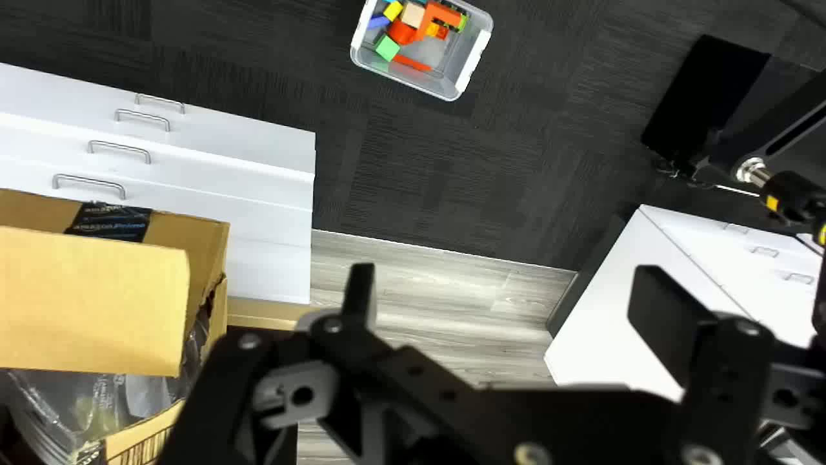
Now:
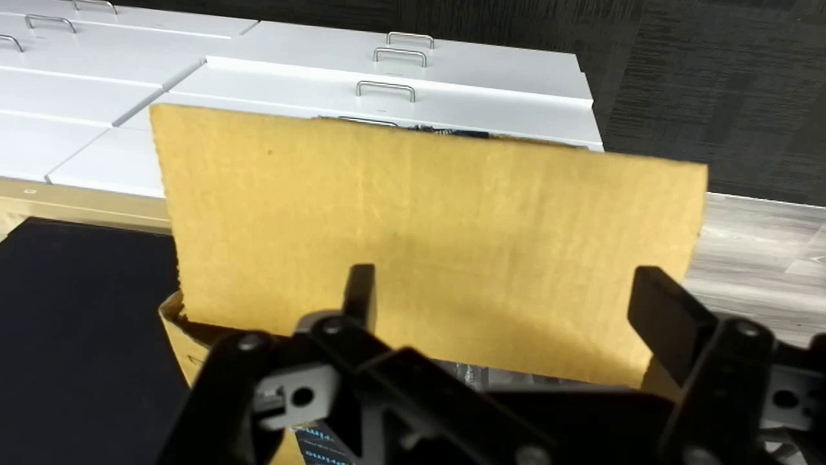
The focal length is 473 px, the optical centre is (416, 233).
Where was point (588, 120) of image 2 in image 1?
[307, 188]
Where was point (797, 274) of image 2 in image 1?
[498, 311]
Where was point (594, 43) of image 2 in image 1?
[335, 124]
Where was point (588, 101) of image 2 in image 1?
[310, 174]
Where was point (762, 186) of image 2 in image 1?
[466, 244]
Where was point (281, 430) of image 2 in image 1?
on the gripper
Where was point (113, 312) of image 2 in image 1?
out of view
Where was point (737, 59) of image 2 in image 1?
[439, 149]
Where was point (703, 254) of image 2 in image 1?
[431, 297]
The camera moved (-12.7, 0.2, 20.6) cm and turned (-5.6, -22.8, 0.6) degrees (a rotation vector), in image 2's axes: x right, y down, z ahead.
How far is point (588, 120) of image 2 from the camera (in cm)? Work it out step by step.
Same point in image 1: (307, 188)
Lens distortion: small
With the camera's turn undone = (307, 188) rotated by (5.6, 22.8, -0.6) degrees = (497, 141)
Disparity in x = 497 - 588 = -91 px
Pixels from centre = 497 - 416 = 81 px
Depth = (focal length × move right - pixels from centre × move ahead) / disparity = (473 × (-12.7) - 81 × 20.6) / (-91) = (-6007.1 - 1668.6) / (-91) = -7675.7 / (-91) = 84.3 cm
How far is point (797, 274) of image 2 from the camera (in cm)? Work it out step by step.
Same point in image 1: (498, 311)
Lens distortion: small
With the camera's turn undone = (498, 311) rotated by (5.6, 22.8, -0.6) degrees = (717, 270)
Disparity in x = 717 - 797 = -80 px
Pixels from centre = 717 - 416 = 301 px
Depth = (focal length × move right - pixels from centre × move ahead) / disparity = (473 × (-12.7) - 301 × 20.6) / (-80) = (-6007.1 - 6200.6) / (-80) = -12207.7 / (-80) = 152.6 cm
